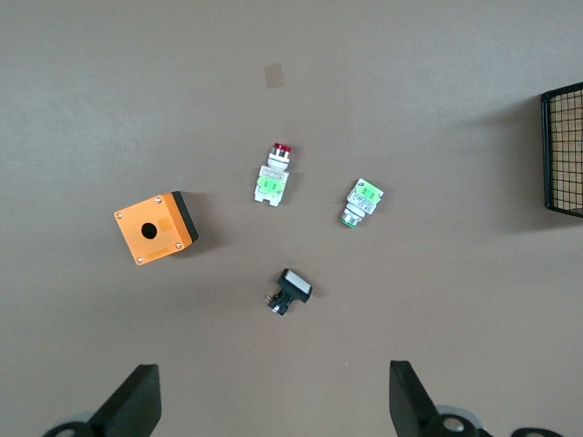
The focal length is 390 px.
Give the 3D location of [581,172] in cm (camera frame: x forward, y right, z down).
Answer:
(50.5, 38.6, -6.2)

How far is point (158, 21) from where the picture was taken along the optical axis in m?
0.527

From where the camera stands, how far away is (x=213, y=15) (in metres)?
0.521

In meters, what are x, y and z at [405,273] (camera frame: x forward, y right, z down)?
(0.559, 0.166, 0.080)

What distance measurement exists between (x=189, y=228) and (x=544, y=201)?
49.5 centimetres

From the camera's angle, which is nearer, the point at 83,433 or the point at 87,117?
the point at 83,433

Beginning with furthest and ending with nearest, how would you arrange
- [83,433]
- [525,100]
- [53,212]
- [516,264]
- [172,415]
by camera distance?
[172,415] → [53,212] → [516,264] → [525,100] → [83,433]

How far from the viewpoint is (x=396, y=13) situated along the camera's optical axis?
1.653 ft

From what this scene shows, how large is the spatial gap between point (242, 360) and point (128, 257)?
23.4 cm

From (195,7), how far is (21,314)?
0.532 meters

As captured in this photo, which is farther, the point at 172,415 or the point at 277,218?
the point at 172,415

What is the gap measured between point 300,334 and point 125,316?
0.271 m

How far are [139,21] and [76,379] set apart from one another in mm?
552

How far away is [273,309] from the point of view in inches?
22.34

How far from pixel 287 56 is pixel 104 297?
1.469ft

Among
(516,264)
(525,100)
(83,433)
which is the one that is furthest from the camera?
(516,264)

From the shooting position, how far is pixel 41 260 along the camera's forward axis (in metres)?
0.597

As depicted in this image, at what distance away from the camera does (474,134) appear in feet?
1.709

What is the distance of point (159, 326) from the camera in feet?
1.974

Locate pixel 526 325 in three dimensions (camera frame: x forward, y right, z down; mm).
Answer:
(559, 346, 159)

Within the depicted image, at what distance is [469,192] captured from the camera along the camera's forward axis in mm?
534

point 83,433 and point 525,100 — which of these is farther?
point 525,100

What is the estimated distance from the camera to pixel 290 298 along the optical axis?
1.841 feet
